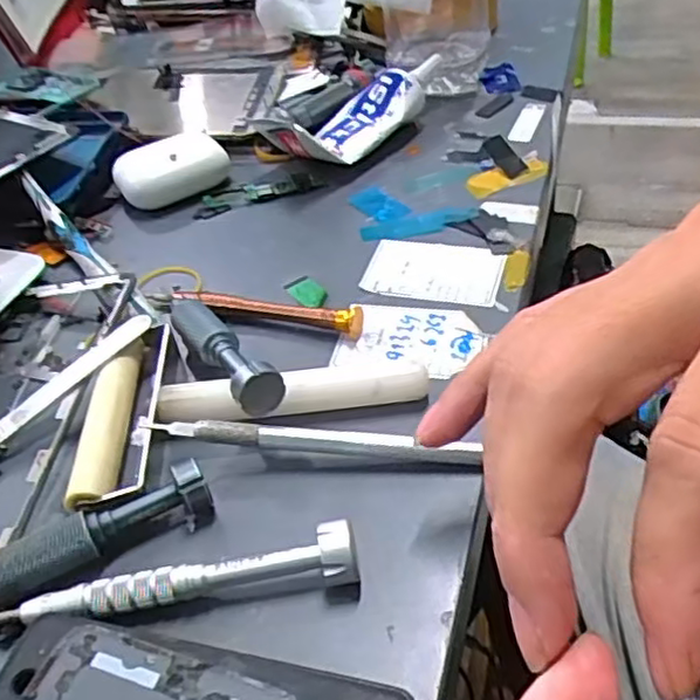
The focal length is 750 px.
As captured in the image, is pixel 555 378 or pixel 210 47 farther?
pixel 210 47

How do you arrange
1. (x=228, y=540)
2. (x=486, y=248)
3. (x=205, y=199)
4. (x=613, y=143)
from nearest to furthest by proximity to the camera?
1. (x=228, y=540)
2. (x=486, y=248)
3. (x=205, y=199)
4. (x=613, y=143)

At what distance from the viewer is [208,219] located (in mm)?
388

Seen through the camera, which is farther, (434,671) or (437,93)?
(437,93)

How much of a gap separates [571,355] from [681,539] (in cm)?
4.2

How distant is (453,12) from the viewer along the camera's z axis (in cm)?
48.7

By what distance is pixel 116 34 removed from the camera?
21.96 inches

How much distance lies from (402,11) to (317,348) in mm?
291

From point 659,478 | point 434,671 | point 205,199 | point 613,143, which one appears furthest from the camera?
point 613,143

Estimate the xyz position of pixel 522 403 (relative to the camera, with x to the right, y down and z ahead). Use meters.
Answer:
(0.037, 0.011, 0.161)

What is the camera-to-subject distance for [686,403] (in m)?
0.150

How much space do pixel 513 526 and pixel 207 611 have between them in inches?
4.30

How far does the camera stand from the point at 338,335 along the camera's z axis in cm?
30.8

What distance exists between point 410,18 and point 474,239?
0.219 m

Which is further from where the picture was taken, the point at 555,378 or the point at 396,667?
the point at 396,667

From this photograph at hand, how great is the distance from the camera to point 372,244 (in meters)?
0.357

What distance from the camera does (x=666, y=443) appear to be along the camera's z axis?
15.1 cm

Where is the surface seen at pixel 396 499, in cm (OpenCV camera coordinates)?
(1.5, 4.9, 24.8)

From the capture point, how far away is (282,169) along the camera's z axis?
1.368 feet

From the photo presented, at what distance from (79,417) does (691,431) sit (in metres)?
0.224

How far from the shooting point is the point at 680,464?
0.485 feet

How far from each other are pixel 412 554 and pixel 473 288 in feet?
0.430

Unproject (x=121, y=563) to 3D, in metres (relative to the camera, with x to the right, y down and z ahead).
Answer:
(-0.073, 0.068, 0.239)
